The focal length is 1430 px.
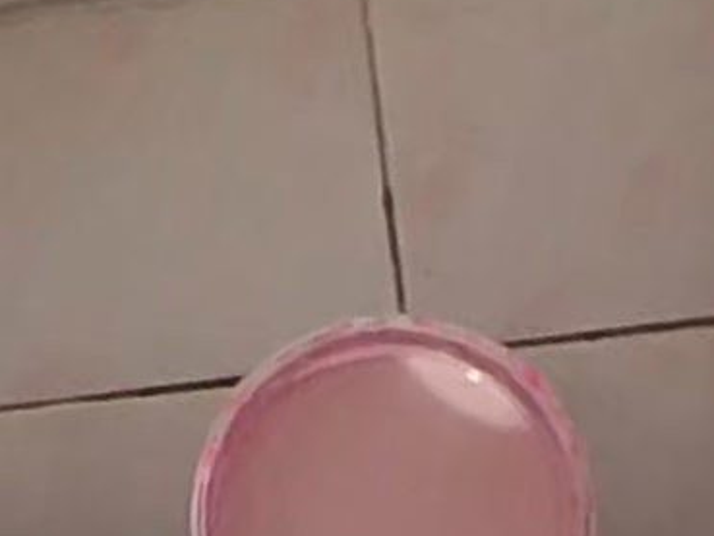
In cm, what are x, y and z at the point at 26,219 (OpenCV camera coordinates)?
(-20.5, -3.0, 88.3)

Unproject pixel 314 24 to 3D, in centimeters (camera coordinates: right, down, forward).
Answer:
(-2.6, -14.7, 88.1)

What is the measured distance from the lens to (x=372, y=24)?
2.866ft

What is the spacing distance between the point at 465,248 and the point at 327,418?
0.13m

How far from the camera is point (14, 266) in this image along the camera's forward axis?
881 millimetres

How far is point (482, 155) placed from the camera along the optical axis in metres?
0.85

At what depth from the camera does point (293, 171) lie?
87.8cm

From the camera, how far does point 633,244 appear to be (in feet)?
2.80

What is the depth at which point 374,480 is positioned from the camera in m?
0.84

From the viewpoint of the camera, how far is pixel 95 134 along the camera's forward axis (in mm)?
889

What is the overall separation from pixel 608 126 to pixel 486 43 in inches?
3.42

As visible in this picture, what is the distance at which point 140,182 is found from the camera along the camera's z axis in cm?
89.1

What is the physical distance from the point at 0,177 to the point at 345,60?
0.733ft

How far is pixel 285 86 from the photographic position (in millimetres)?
883

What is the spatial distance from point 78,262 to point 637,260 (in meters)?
0.34

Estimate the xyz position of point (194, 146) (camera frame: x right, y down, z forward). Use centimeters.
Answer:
(-10.1, -7.5, 88.9)

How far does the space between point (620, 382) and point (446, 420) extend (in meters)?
0.10

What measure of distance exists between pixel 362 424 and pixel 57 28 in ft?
1.01
